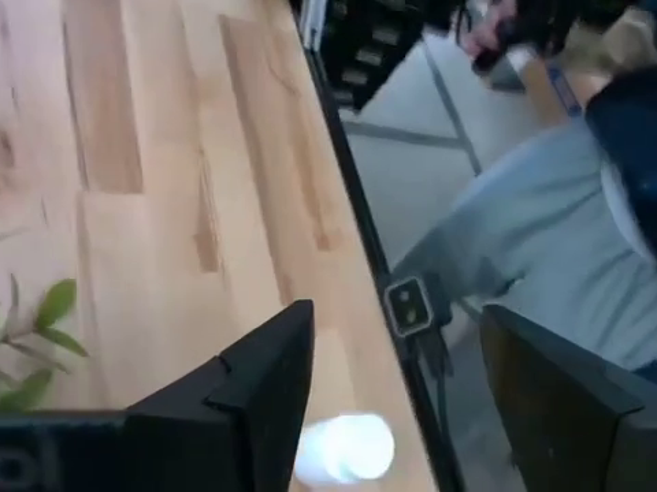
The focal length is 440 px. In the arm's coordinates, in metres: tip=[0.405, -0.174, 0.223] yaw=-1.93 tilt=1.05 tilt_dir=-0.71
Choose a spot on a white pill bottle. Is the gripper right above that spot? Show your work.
White pill bottle: pixel (348, 443)
Going straight down, the gripper lands at: (189, 462)
Gap right in the picture ~ 0.073 m
Gap up in the picture ~ 0.006 m
Picture right, in the arm's axes = (cos(yaw), sin(yaw)) = (cos(-1.93), sin(-1.93)) = (-0.352, -0.936)
Picture up, in the arm's axes = (-sin(yaw), cos(yaw)) = (0.936, -0.352)
Move = gap right * picture right + gap up * picture up = 0.073 * (-0.352, -0.936) + 0.006 * (0.936, -0.352) = (-0.020, -0.070) m
Goal = tip + move = (0.405, -0.174) + (-0.020, -0.070) = (0.385, -0.244) m
Distance to move = sqrt((-0.020)**2 + (-0.070)**2) = 0.073 m
Lined up (within 0.02 m)? 0.073 >= 0.02, so no
